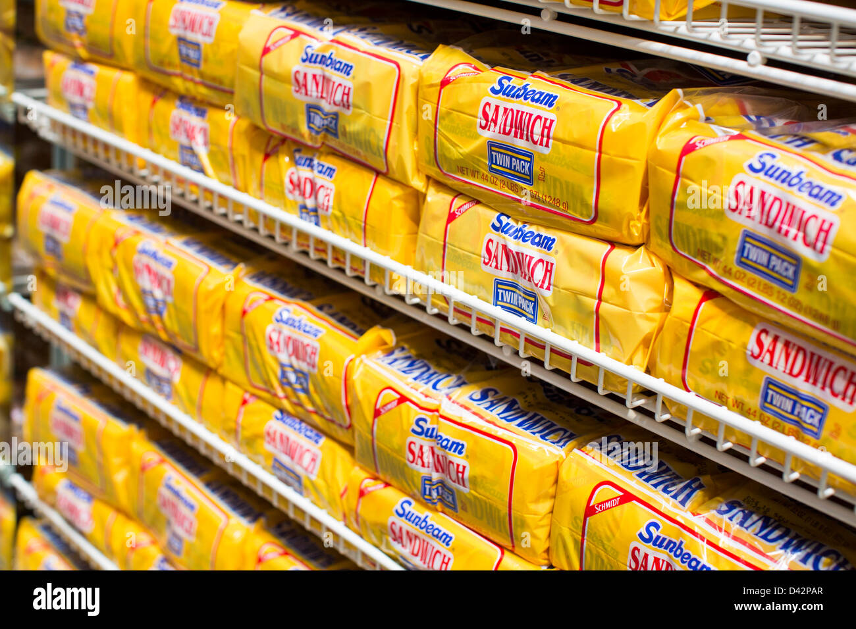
| depth reading for the twin pack bread package at pixel (550, 136) | 4.0 ft |
| depth reading for the point at (824, 212) | 3.5 ft |
| depth reading for the white wire shelf at pixel (203, 441) | 5.6 ft |
| depth reading for the point at (708, 209) | 3.7 ft |
| depth reading for the point at (365, 423) | 4.7 ft |
| depth reading for the point at (420, 210) | 4.6 ft |
| the twin pack bread package at pixel (550, 136)–the white wire shelf at pixel (203, 441) distance | 2.3 ft |
| d(the point at (365, 423), the point at (824, 212)) | 1.9 ft |
